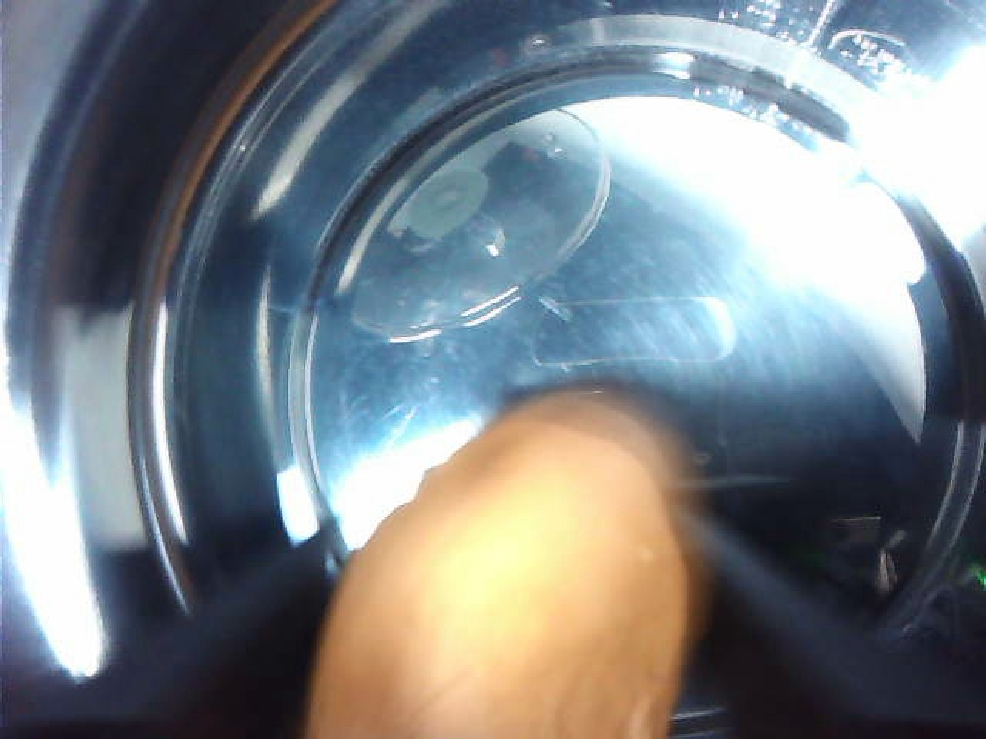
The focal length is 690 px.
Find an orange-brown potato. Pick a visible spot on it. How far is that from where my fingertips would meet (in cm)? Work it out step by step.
Where the fingertips would meet: at (510, 534), depth ~ 12.3 cm
Orange-brown potato: at (495, 615), depth ~ 8.1 cm
Forward = object depth - fingertip depth = 8.1 - 12.3 = -4.2 cm
Right of the fingertips ~ -0.2 cm
Down from the fingertips ~ -0.1 cm
Distance = sqrt(forward**2 + right**2 + down**2) = sqrt((-4.2)**2 + (-0.2)**2 + (-0.1)**2) = 4.2 cm
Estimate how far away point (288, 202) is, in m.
0.15
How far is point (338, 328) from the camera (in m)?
0.16
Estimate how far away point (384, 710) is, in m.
0.08
